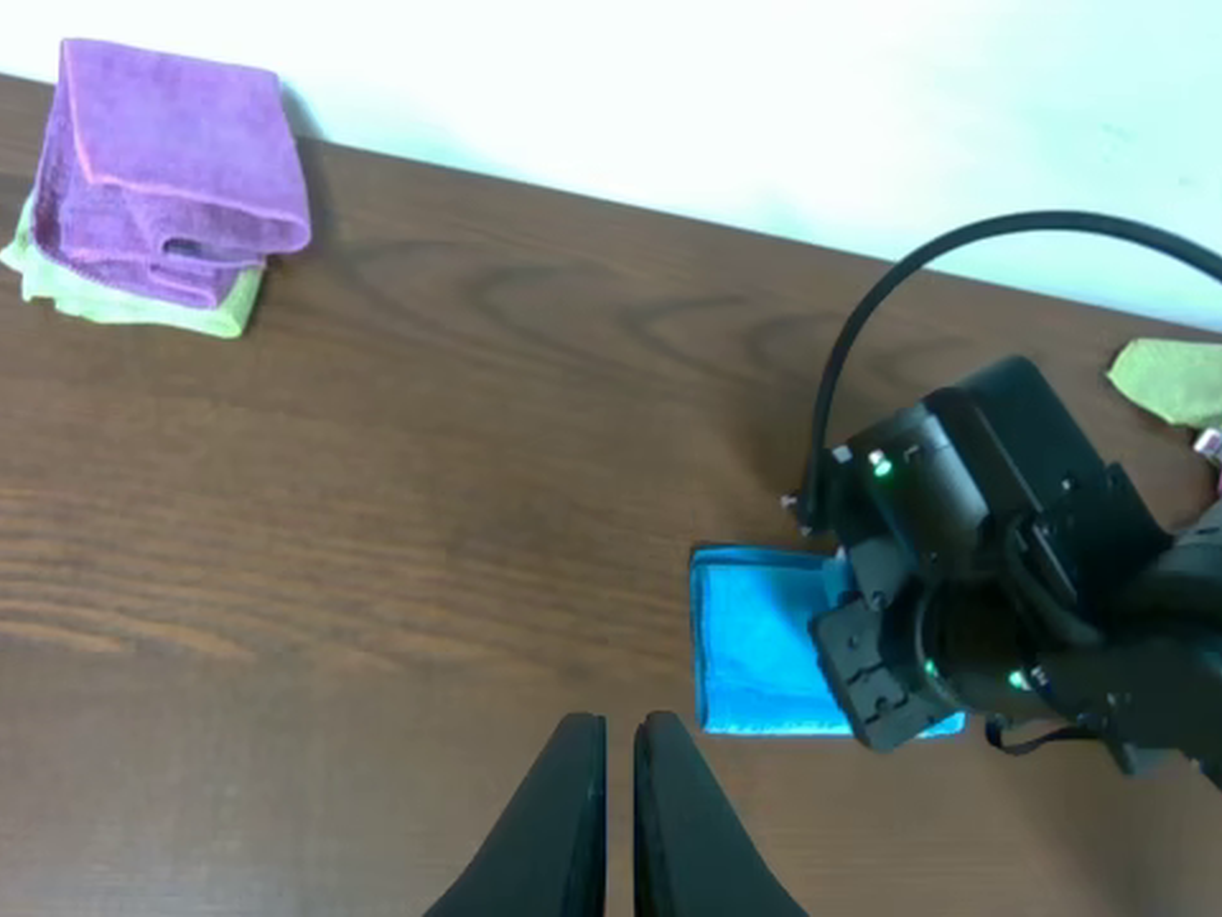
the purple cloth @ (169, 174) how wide The purple cloth @ (169, 174) measures 5.8 inches across.
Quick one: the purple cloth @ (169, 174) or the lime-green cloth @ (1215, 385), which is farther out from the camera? Checking the lime-green cloth @ (1215, 385) against the purple cloth @ (169, 174), the farther from the camera turns out to be the lime-green cloth.
